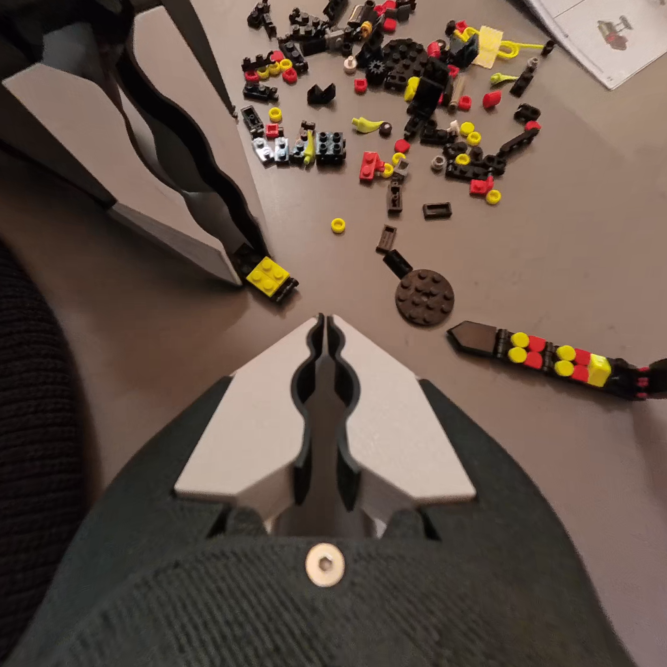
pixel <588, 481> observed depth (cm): 15.8
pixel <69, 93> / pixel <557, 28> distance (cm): 29.9
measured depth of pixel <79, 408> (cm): 15.5
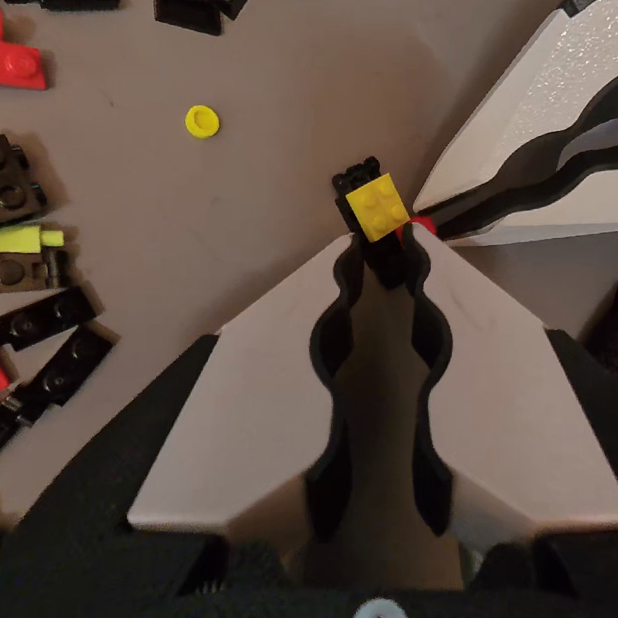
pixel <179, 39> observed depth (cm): 13.3
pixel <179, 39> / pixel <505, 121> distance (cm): 8.7
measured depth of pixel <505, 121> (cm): 12.1
